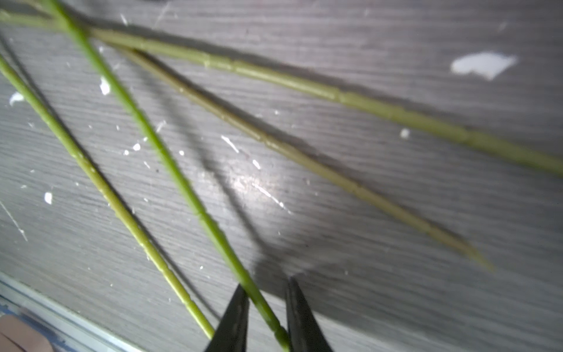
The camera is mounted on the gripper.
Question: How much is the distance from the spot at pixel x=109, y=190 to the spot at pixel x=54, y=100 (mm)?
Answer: Looks like 52 mm.

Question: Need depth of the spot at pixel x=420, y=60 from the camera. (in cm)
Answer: Close to 5.5 cm.

